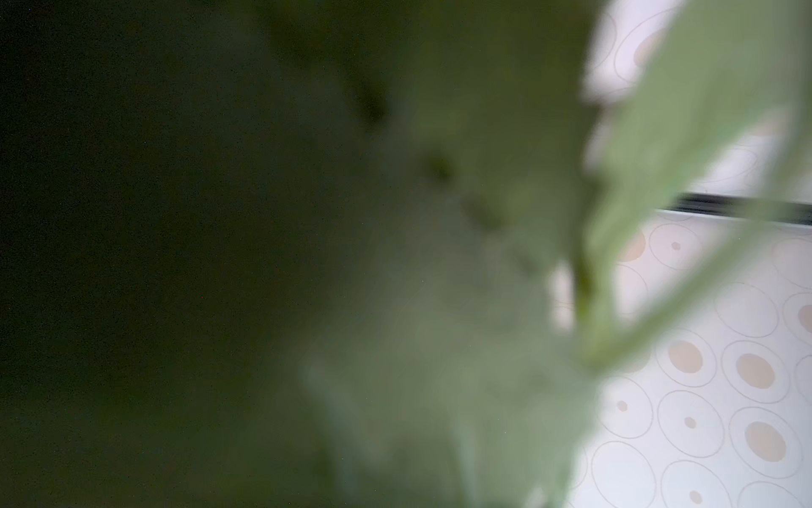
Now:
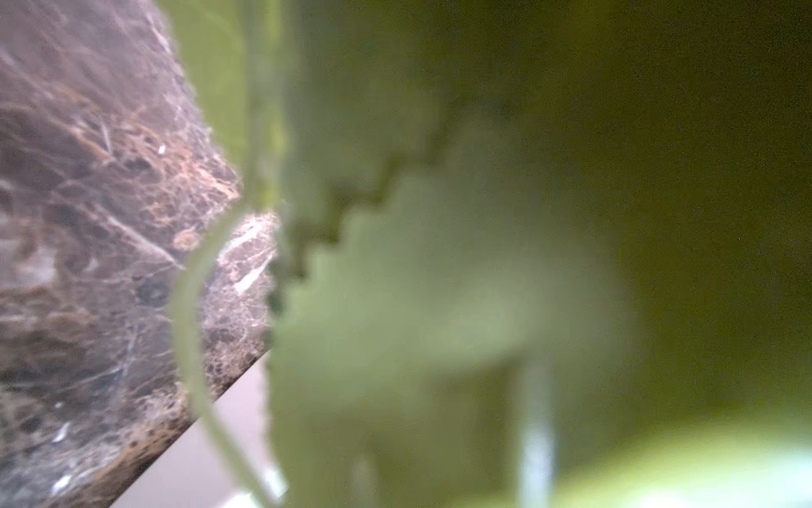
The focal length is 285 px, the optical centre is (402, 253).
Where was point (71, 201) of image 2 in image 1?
out of view
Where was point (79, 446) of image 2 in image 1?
out of view
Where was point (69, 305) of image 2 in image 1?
out of view
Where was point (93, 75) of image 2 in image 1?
out of view
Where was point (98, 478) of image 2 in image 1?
out of view
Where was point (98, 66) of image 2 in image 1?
out of view
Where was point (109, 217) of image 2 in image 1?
out of view
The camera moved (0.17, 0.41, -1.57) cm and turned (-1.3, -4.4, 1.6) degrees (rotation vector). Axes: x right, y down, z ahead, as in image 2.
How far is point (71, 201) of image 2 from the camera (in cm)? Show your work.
Match in image 1: out of view, so can't triangulate
Depth by eye ≈ 7.1 cm
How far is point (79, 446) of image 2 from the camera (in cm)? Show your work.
Match in image 1: out of view, so can't triangulate
Depth by eye ≈ 7.8 cm
